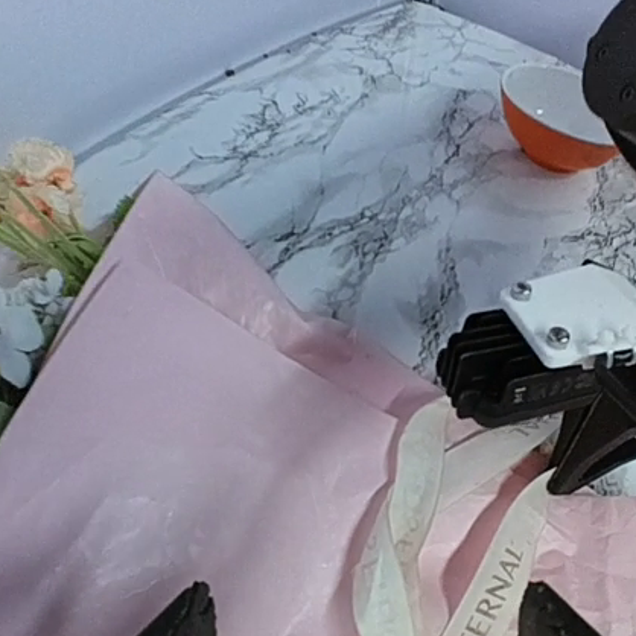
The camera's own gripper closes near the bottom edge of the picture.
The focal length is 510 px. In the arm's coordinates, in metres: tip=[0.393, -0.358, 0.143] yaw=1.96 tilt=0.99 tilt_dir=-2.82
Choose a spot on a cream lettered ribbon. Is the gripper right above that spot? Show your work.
Cream lettered ribbon: at (387, 572)
Spot straight below the gripper: (343, 623)
Offset right in the image ≈ 0.017 m
Offset up in the image ≈ 0.020 m
Image right, in the arm's axes = (cos(yaw), sin(yaw)) = (cos(1.96), sin(1.96)) = (-0.379, 0.925)
Image up, in the arm's axes = (-sin(yaw), cos(yaw)) = (-0.925, -0.379)
Move = offset right × image right + offset up × image up = 0.017 × (-0.379, 0.925) + 0.020 × (-0.925, -0.379) = (-0.025, 0.008) m
Target = tip + move = (0.393, -0.358) + (-0.025, 0.008) = (0.368, -0.350) m
Length of the move = √((-0.025)² + 0.008²) = 0.026 m
Lined up (within 0.02 m)? 0.026 ≥ 0.02, so no
